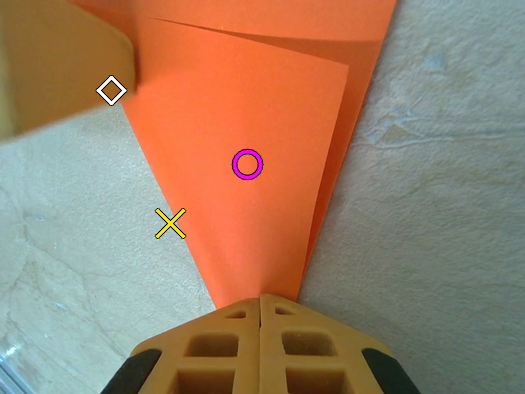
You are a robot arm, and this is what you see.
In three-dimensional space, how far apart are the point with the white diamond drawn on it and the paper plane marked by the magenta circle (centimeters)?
4.2 cm

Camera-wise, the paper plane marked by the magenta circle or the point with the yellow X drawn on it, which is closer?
The paper plane marked by the magenta circle

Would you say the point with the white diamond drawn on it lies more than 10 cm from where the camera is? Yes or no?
No

